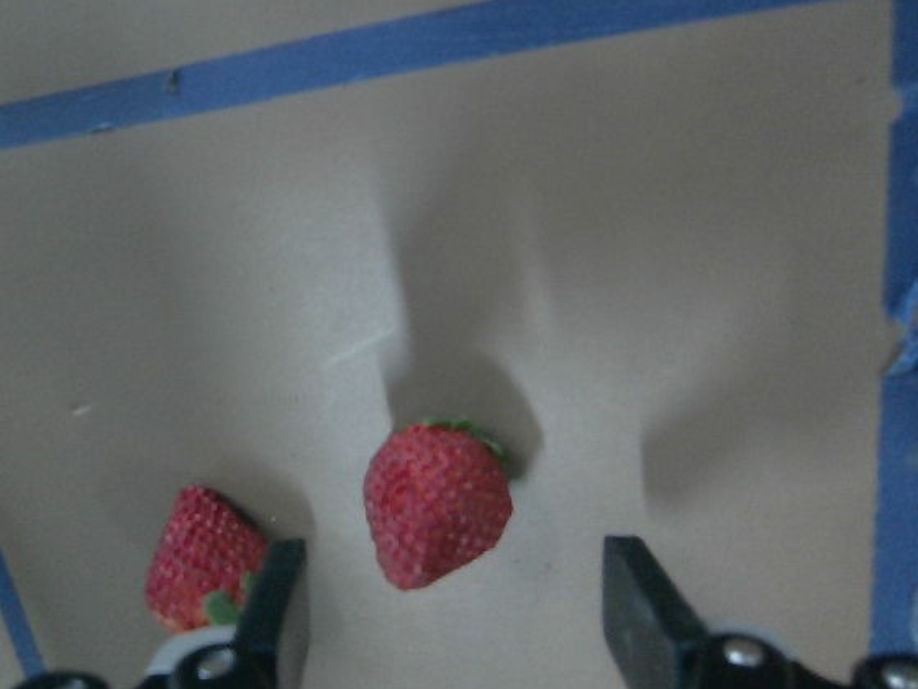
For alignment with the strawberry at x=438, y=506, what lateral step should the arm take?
left 0.4 centimetres
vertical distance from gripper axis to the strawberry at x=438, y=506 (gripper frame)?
up 1.9 centimetres
